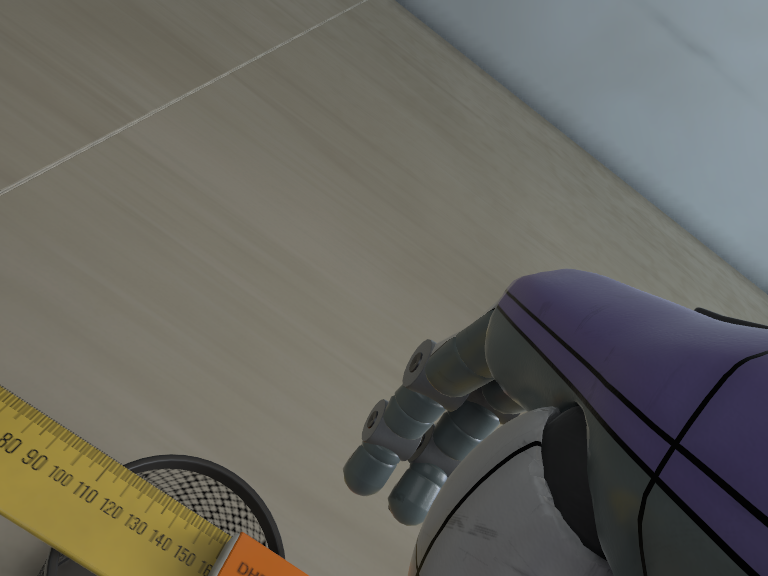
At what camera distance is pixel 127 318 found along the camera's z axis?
380mm

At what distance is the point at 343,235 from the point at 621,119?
2.374 ft

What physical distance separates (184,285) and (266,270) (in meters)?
0.07

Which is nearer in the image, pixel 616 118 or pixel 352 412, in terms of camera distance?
pixel 352 412

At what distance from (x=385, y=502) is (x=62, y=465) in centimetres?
23.1

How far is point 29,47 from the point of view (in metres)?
0.49

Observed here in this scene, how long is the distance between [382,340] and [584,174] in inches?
26.26

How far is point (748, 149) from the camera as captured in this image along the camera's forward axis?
3.396 feet

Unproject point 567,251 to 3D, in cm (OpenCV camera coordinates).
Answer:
(23.7, -4.7, 79.4)

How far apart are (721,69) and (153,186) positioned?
0.92 m

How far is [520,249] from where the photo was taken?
0.73 metres

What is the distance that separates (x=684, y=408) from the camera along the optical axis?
69 mm

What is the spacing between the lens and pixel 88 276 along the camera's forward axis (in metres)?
0.38

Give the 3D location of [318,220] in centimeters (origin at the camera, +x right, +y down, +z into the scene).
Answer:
(-5.8, -6.0, 54.9)

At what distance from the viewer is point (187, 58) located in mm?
600

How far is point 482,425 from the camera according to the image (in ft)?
0.61

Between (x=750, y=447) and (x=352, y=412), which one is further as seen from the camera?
(x=352, y=412)

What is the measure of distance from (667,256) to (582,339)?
0.99 metres

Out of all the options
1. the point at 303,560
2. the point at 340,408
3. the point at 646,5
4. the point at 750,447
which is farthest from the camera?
the point at 646,5

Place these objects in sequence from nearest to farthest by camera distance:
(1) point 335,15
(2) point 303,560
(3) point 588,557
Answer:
(3) point 588,557 < (2) point 303,560 < (1) point 335,15

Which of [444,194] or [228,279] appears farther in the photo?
[444,194]

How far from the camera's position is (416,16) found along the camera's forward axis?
1073 mm

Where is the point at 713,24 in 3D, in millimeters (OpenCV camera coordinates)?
(511, -408, 954)
